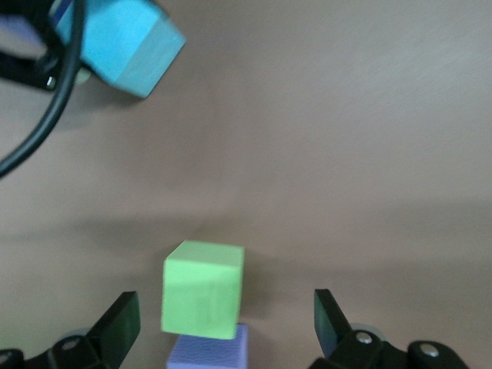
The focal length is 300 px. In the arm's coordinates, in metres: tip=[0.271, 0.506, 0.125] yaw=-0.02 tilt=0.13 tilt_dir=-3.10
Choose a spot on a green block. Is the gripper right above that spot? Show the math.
Green block: at (202, 270)
Spot straight below the gripper: (251, 234)
Gap right in the image ~ -0.027 m
Gap up in the image ~ -0.007 m
Image right, in the arm's axes = (cos(yaw), sin(yaw)) = (cos(-0.02), sin(-0.02)) = (1.000, -0.020)
Image up, in the arm's axes = (-sin(yaw), cos(yaw)) = (0.020, 1.000)
Move = gap right * image right + gap up * image up = -0.027 * (1.000, -0.020) + (-0.007) * (0.020, 1.000) = (-0.027, -0.006) m
New position = tip + move = (0.271, 0.506) + (-0.027, -0.006) = (0.244, 0.500) m
Length of the move = sqrt((-0.027)**2 + (-0.006)**2) = 0.028 m
Lined up (within 0.02 m)? 0.028 >= 0.02, so no
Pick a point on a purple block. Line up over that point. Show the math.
Purple block: at (194, 353)
Spot straight below the gripper: (251, 234)
Gap right in the image ~ -0.041 m
Gap up in the image ~ -0.082 m
Image right, in the arm's axes = (cos(yaw), sin(yaw)) = (cos(-0.02), sin(-0.02)) = (1.000, -0.020)
Image up, in the arm's axes = (-sin(yaw), cos(yaw)) = (0.020, 1.000)
Move = gap right * image right + gap up * image up = -0.041 * (1.000, -0.020) + (-0.082) * (0.020, 1.000) = (-0.043, -0.081) m
New position = tip + move = (0.271, 0.506) + (-0.043, -0.081) = (0.228, 0.425) m
Length of the move = sqrt((-0.043)**2 + (-0.081)**2) = 0.092 m
Lined up to begin with (within 0.02 m)? 0.092 >= 0.02, so no
